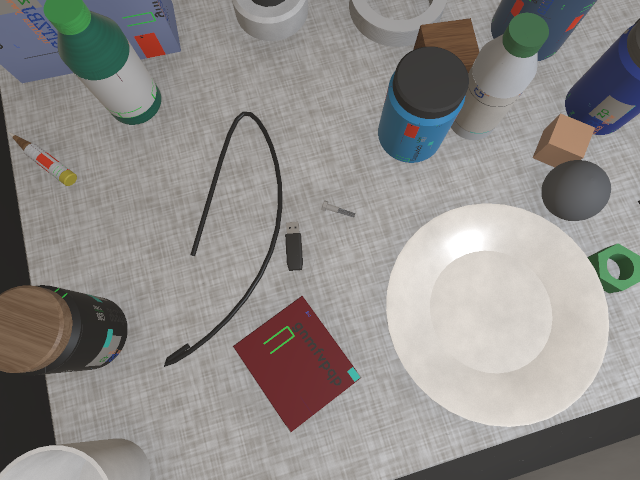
Quick one: the bottle at (500, 76) nearer the lens than the spot at (41, 204)? True or false?
Answer:
True
Quick one: the spot at (328, 135) nearer the lens than the ball at (576, 190)? True or false?
Answer:
False
Quick one: the spot at (273, 73) nearer the lens than the box at (296, 363)? True or false?
Answer:
False
